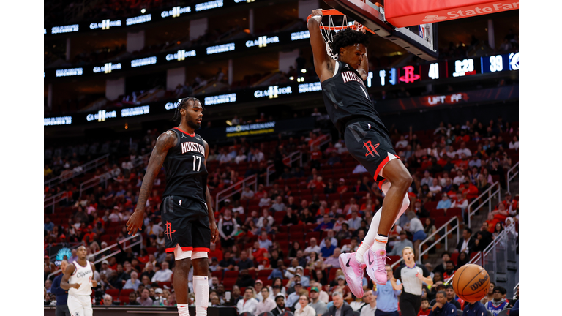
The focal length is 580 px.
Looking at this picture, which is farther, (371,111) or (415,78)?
(415,78)

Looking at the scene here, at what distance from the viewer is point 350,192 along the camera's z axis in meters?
18.8

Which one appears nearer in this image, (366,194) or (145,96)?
(366,194)

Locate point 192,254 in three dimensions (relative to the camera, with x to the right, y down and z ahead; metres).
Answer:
(-1.02, 1.12, 6.70)

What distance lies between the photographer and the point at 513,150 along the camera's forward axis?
18.3m

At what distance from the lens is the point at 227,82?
100 feet

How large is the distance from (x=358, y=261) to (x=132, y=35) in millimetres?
30997

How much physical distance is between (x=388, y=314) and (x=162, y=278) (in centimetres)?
755

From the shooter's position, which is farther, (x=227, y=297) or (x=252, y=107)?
(x=252, y=107)

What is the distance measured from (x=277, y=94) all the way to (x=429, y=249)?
13.4 metres

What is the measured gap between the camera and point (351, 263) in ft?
17.7

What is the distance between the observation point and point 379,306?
410 inches

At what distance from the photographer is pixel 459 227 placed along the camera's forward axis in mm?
15117

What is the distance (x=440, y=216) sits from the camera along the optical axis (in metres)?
15.4

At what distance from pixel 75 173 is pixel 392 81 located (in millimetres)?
16762

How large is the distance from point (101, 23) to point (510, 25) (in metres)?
21.4

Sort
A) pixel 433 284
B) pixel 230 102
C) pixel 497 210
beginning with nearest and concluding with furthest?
1. pixel 433 284
2. pixel 497 210
3. pixel 230 102

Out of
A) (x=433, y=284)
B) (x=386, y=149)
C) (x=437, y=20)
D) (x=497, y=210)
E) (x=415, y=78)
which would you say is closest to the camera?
(x=386, y=149)

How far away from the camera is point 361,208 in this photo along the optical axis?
56.7ft

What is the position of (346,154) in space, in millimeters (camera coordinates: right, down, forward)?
(2564, -129, 22688)

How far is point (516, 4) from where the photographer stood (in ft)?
22.5

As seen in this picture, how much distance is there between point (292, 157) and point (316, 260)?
10.0 m

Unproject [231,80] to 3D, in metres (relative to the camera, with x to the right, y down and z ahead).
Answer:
(-2.68, -4.23, 31.44)
